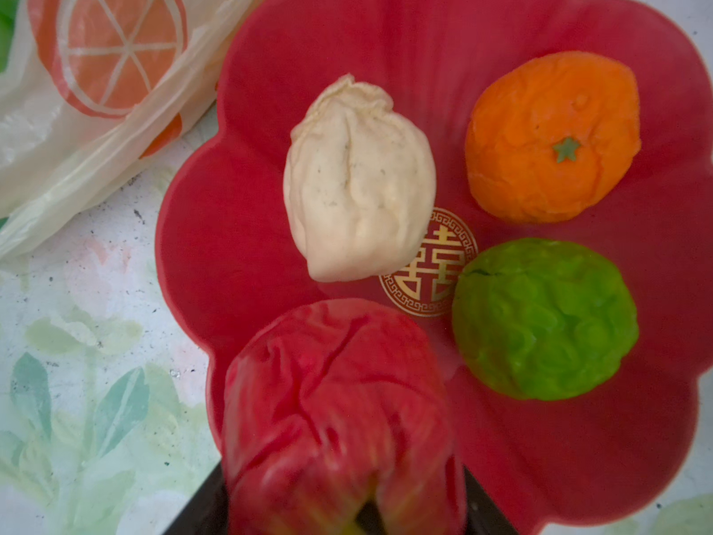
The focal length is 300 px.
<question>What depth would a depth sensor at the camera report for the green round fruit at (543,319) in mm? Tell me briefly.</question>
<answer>The green round fruit at (543,319) lies at roughly 118 millimetres from the camera.</answer>
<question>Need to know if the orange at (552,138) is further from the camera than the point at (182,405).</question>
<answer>No</answer>
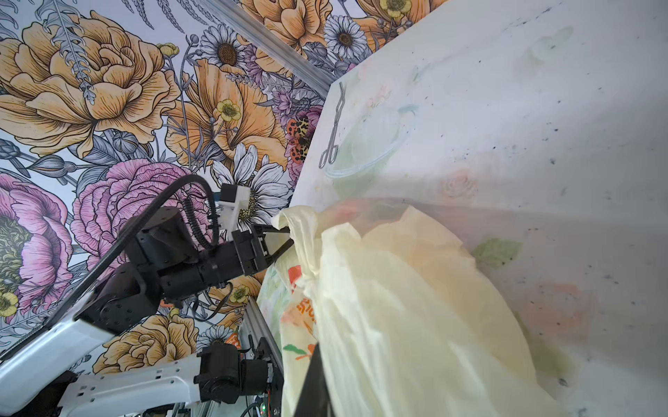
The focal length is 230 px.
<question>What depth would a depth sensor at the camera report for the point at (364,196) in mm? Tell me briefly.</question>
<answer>The point at (364,196) lies at roughly 438 millimetres from the camera.</answer>
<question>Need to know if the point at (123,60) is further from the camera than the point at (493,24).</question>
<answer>Yes</answer>
